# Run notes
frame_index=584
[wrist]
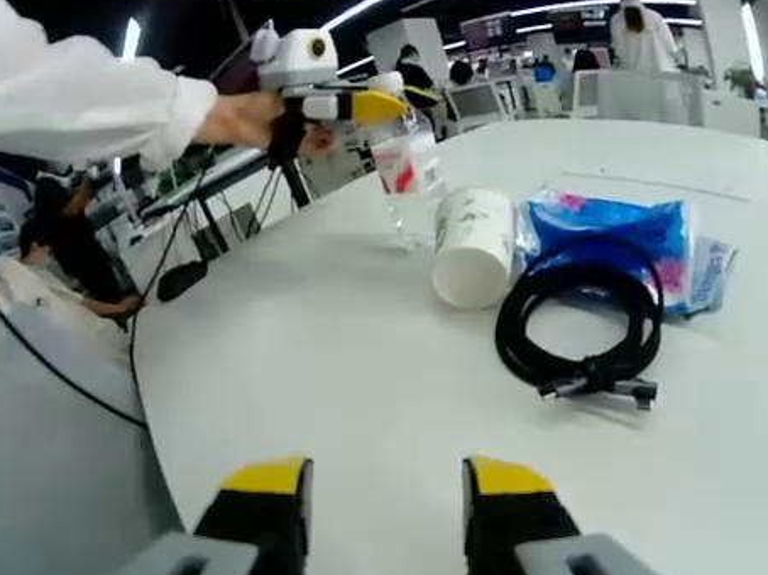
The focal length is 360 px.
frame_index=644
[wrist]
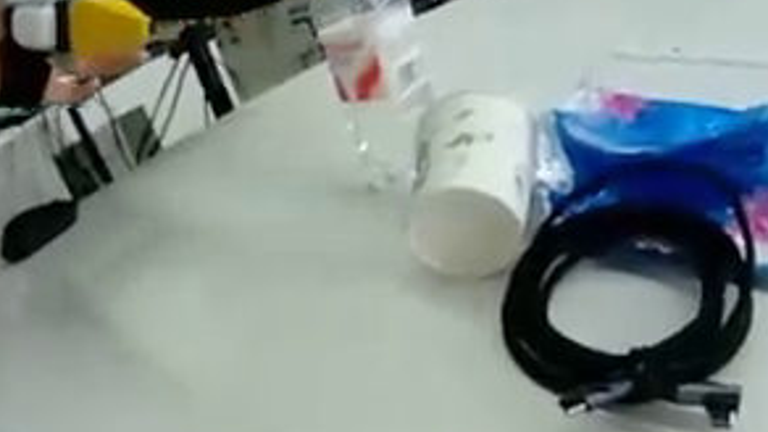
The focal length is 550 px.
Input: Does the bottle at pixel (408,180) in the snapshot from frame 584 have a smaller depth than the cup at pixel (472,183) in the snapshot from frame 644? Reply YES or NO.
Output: NO
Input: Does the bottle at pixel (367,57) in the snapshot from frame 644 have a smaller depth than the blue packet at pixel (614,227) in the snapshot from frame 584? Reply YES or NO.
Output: NO
